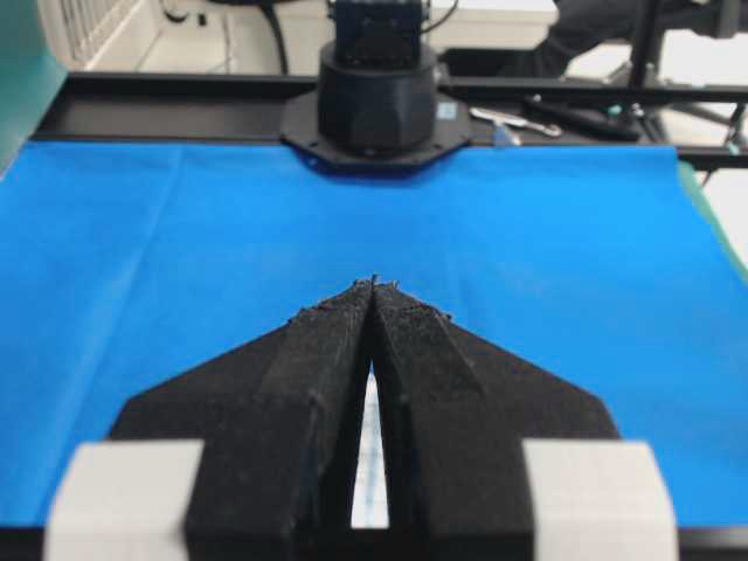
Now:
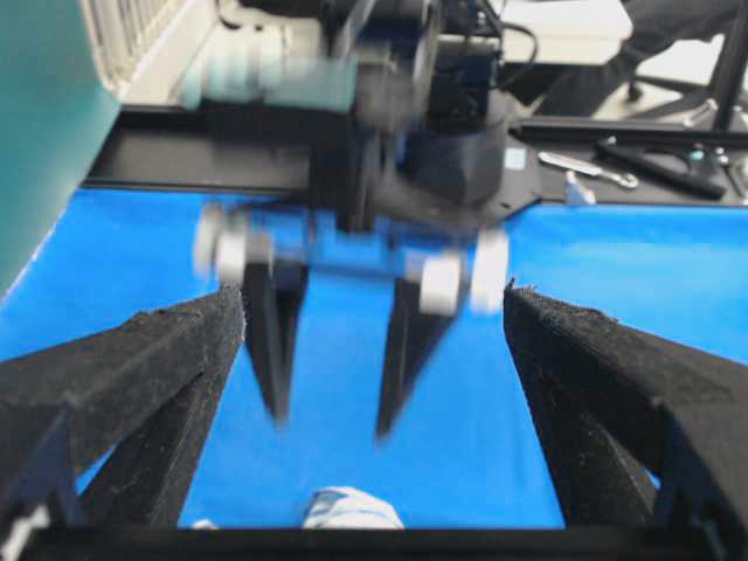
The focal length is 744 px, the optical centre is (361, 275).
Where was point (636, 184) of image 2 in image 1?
[559, 132]
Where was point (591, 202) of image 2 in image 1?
[517, 144]
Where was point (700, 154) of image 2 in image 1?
[618, 108]
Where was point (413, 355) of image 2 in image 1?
moved
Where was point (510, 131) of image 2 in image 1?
[441, 88]
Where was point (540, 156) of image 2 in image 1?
[471, 111]
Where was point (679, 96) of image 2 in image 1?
hidden
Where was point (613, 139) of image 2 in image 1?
[538, 97]
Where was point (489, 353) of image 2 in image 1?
[424, 268]
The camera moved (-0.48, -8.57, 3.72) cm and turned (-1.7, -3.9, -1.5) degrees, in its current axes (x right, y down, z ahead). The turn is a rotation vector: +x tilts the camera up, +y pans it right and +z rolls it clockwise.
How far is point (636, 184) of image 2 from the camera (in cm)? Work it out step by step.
Match in image 1: (559, 132)
Lens distortion: small
With the camera's turn undone = (559, 132) rotated by (1.7, 3.9, 1.5) degrees = (620, 112)
Shift in y = 112 - 184 = -72 px
Pixels from centre = 112 - 275 = -163 px
Depth = (focal length · move down - pixels from centre · move ahead) / shift = (744 · (-8.57) - (-163) · 3.72) / (-72) = (-6376.08 - (-606.36)) / (-72) = -5769.72 / (-72) = 80.1 cm
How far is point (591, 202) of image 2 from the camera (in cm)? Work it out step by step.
Match in image 1: (517, 144)
Lens distortion: small
With the camera's turn undone = (517, 144) rotated by (1.7, 3.9, 1.5) degrees = (576, 124)
Shift in y = 124 - 202 = -78 px
Pixels from centre = 124 - 275 = -151 px
Depth = (focal length · move down - pixels from centre · move ahead) / shift = (744 · (-8.57) - (-151) · 3.72) / (-78) = (-6376.08 - (-561.72)) / (-78) = -5814.36 / (-78) = 74.5 cm
